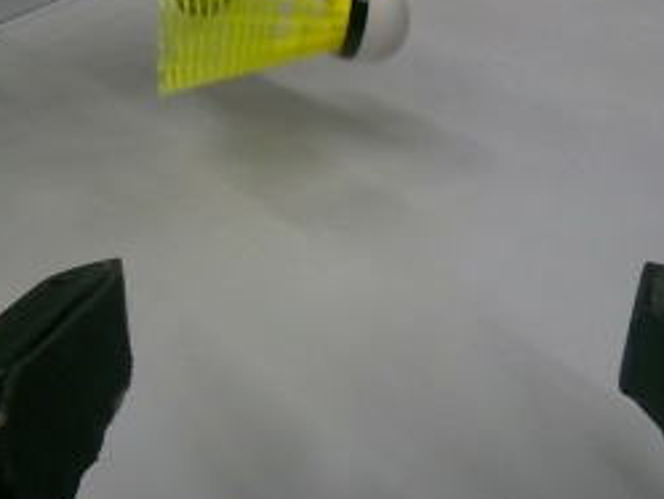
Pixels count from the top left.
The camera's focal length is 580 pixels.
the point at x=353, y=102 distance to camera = 265mm.
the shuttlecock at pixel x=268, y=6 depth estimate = 178mm.
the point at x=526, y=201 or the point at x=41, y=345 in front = The point at x=41, y=345.
